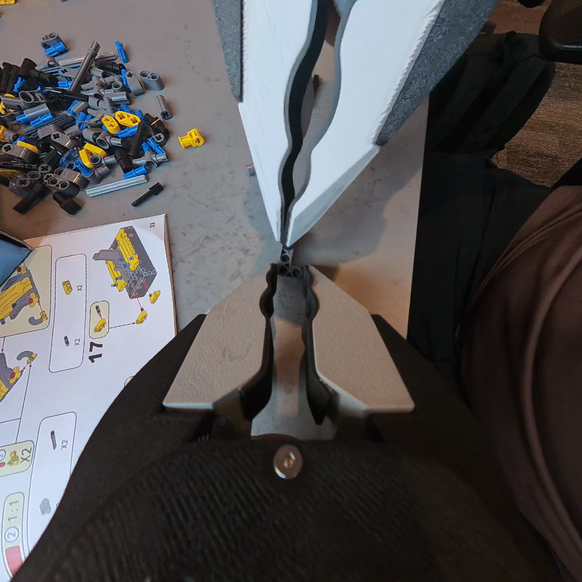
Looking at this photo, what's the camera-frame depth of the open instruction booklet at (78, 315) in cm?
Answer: 14.5 cm
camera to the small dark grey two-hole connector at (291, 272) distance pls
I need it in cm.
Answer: 14.7 cm
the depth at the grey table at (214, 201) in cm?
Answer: 16.6 cm
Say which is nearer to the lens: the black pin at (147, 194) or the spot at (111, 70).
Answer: The black pin at (147, 194)
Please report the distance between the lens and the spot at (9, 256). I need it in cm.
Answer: 14.4 cm
